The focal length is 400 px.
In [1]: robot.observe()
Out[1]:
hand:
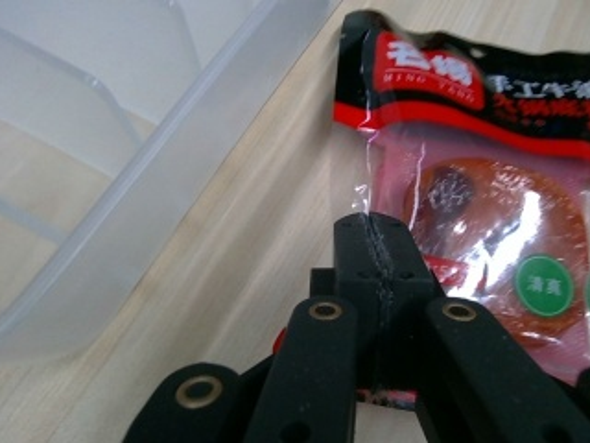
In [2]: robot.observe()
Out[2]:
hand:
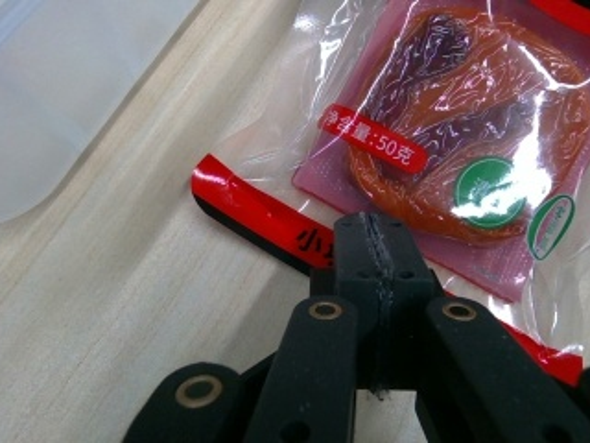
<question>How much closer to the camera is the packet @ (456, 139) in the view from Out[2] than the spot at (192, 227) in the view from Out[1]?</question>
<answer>4.0 cm</answer>
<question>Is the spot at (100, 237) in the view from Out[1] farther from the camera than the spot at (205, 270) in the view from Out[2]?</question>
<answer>no</answer>
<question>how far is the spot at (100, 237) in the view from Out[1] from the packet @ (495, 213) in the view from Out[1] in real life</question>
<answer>10.3 cm</answer>
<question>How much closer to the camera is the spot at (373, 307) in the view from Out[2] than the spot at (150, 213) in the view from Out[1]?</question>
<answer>3.4 cm</answer>
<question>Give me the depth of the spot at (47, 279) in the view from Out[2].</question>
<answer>11.1 cm</answer>
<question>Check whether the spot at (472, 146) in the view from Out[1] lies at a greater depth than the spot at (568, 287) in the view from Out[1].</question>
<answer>yes</answer>
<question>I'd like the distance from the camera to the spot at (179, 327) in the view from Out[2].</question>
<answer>10.7 cm</answer>
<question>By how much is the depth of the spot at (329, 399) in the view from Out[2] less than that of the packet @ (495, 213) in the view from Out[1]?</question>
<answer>6.2 cm</answer>
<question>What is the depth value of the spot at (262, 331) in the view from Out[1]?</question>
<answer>12.6 cm</answer>
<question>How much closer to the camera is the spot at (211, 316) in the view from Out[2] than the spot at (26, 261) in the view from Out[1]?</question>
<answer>2.6 cm</answer>
